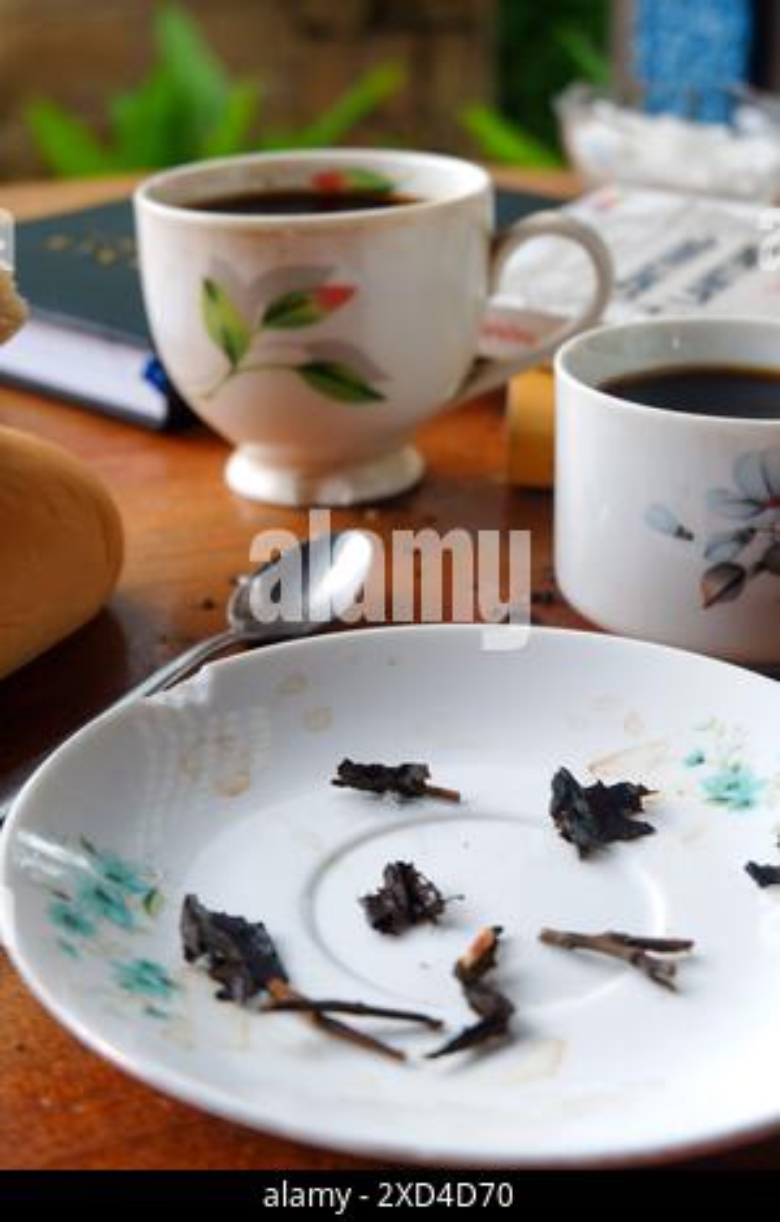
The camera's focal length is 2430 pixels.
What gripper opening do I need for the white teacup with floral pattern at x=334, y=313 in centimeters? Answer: 10.3
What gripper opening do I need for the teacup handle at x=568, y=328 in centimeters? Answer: 2.7
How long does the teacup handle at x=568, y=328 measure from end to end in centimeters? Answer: 5.1
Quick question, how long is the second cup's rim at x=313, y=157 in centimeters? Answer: 8.3
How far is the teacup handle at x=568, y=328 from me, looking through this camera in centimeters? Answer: 57.9
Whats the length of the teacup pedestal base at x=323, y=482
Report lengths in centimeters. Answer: 4.5
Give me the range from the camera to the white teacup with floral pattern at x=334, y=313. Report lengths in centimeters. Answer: 54.3
